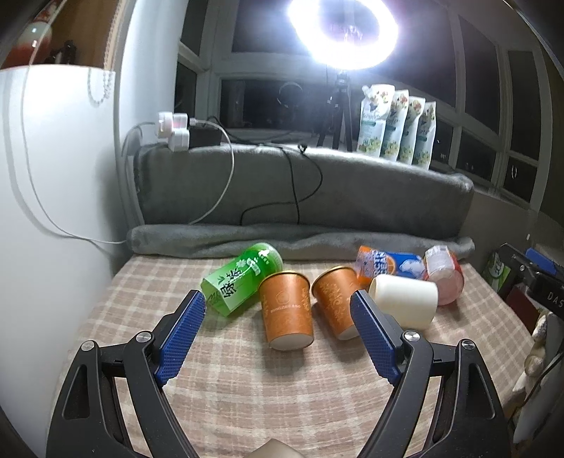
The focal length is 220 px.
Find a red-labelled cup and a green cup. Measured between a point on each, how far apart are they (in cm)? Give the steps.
Red-labelled cup: at (444, 277), depth ≈ 27.4 cm
Green cup: at (243, 284), depth ≈ 27.4 cm
Gap across the image ≈ 31.8 cm
Depth gap = 27.4 − 27.4 = 0.0 cm
Total distance = √(gap across the image² + depth gap²) = √(31.8² + 0.0²) = 31.8 cm
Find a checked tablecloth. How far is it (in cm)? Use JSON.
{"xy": [282, 388], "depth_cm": 19.1}
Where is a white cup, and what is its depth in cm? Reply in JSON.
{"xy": [405, 305], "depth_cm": 23.8}
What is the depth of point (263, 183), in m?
0.386
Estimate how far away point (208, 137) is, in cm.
36.0
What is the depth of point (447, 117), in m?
0.920
